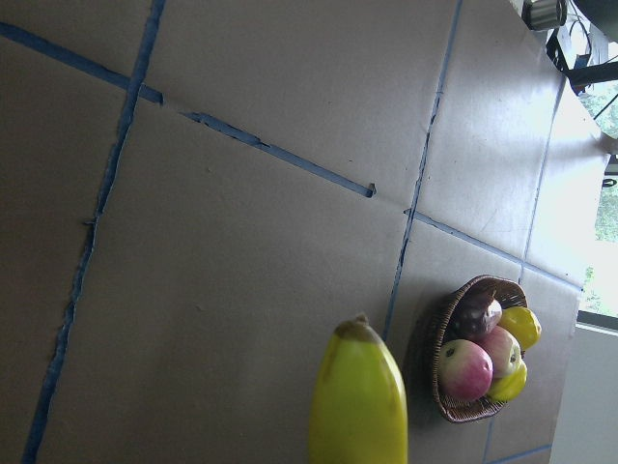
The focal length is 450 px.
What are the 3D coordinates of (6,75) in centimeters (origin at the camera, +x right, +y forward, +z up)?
(-19.9, 29.3, 10.4)

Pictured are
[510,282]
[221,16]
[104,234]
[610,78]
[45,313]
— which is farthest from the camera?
[610,78]

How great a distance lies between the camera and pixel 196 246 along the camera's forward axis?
40.0 centimetres

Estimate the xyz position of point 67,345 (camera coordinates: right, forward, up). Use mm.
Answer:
(-181, 335, -83)

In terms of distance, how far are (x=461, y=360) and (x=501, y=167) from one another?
13.89 inches

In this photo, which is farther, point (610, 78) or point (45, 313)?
point (610, 78)

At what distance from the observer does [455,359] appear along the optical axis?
62.5 centimetres

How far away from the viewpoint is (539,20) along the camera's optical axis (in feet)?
2.844

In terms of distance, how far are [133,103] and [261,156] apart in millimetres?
128

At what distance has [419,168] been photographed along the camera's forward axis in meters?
0.617

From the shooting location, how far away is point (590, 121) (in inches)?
42.16

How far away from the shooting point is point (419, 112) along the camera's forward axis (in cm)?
60.4

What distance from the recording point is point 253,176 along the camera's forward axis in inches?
17.06

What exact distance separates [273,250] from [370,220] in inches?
5.99

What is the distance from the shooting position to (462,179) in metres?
0.694

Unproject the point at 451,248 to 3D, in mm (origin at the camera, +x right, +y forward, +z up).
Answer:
(219, 694, -22)

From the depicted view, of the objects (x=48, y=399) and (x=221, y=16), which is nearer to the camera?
(x=48, y=399)

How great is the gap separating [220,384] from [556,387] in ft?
3.219

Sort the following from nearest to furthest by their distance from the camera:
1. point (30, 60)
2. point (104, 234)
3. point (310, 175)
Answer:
point (30, 60) → point (104, 234) → point (310, 175)

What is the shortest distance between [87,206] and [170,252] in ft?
0.252

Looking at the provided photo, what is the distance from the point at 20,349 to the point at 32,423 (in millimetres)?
57

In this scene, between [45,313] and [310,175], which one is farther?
[310,175]

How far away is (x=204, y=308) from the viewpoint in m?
0.412
